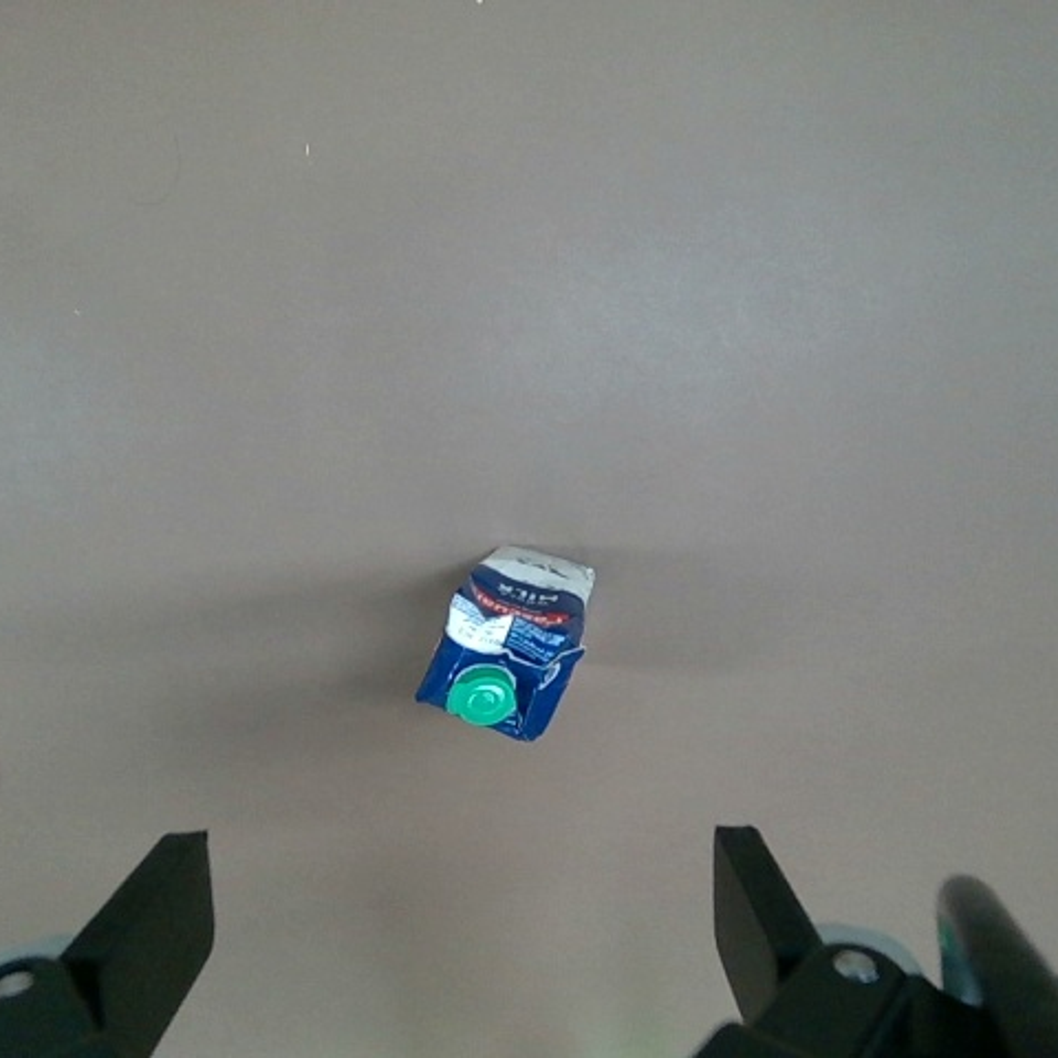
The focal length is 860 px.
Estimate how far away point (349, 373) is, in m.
0.615
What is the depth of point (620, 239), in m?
0.597
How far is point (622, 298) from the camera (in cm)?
60.2
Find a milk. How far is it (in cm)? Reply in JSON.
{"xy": [510, 642], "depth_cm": 43.2}
